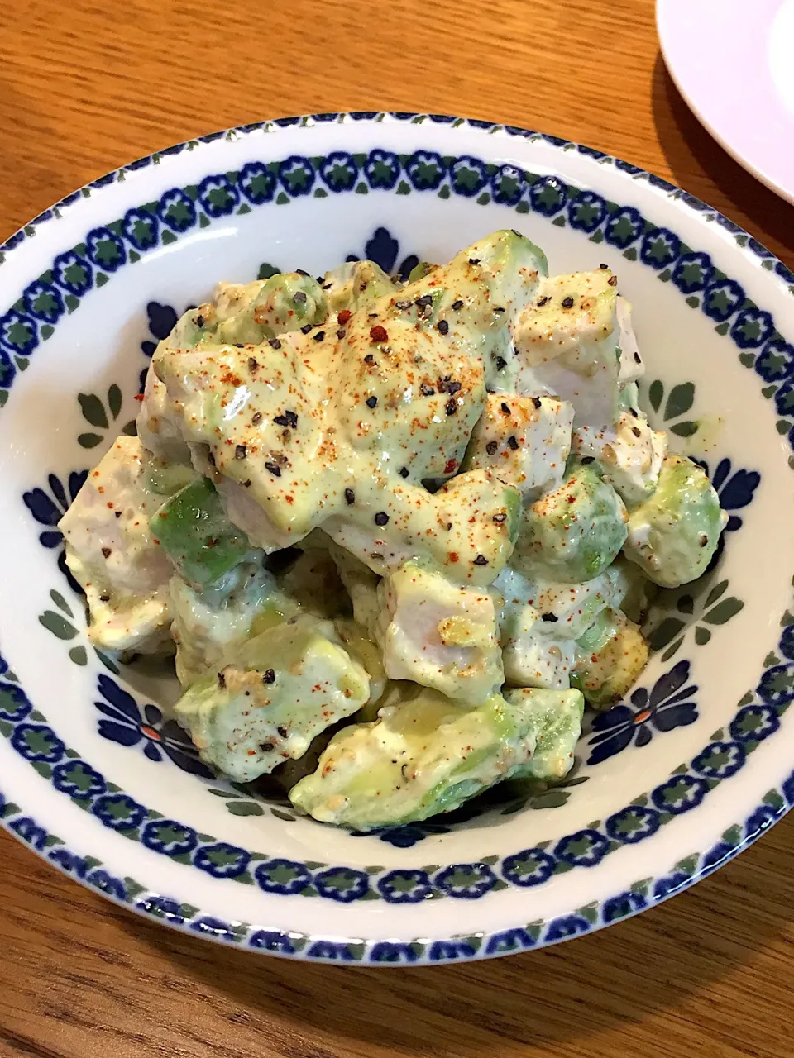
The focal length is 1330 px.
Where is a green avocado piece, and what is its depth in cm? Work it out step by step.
Pixel: (676, 526)
Endpoints: (661, 585), (692, 463)
Size in the image = sqrt((692 - 661)**2 + (585 - 463)**2) = 126 px
Actual size ~ 2.3 cm
Depth = focal length * actual size / size in the image = 1330 * 2.3 / 126 = 24.3 cm
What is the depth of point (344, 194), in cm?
28.0
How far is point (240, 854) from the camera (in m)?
0.21
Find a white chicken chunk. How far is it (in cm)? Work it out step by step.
Pixel: (120, 551)
Endpoints: (113, 443), (128, 649)
Size in the image = sqrt((128 - 113)**2 + (649 - 443)**2) = 207 px
Actual size ~ 3.8 cm
Depth = focal length * actual size / size in the image = 1330 * 3.8 / 207 = 24.4 cm
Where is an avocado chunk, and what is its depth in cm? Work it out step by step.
Pixel: (272, 698)
Endpoints: (196, 745), (346, 652)
Size in the image = sqrt((346 - 196)**2 + (745 - 652)**2) = 176 px
Actual size ~ 3.0 cm
Depth = focal length * actual size / size in the image = 1330 * 3.0 / 176 = 22.7 cm
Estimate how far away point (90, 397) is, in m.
0.26
